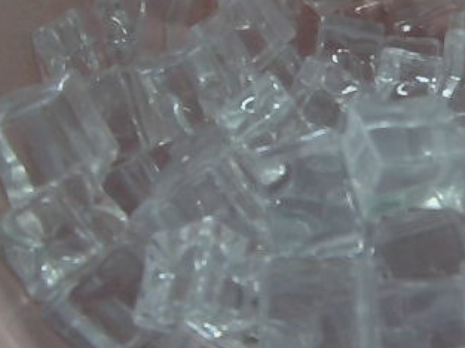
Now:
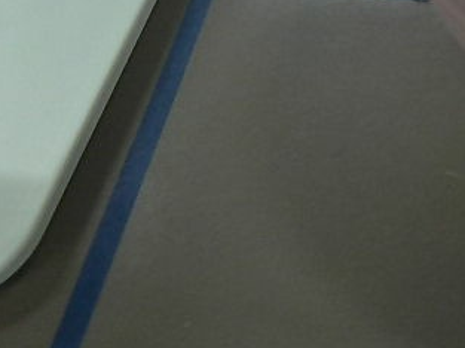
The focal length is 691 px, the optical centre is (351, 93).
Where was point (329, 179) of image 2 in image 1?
out of view
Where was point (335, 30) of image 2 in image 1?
hidden
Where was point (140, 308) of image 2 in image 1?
out of view
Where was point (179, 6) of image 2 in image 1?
out of view
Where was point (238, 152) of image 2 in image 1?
out of view
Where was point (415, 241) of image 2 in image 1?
out of view
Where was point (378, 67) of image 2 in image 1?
hidden
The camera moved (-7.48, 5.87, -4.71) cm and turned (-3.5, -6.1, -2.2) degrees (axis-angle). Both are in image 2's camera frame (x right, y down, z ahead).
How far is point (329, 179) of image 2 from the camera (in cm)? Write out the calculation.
Match in image 1: out of view, so can't triangulate
Estimated depth ≈ 24.9 cm
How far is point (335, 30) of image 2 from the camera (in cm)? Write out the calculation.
Match in image 1: hidden, so can't triangulate
Estimated depth ≈ 28.5 cm
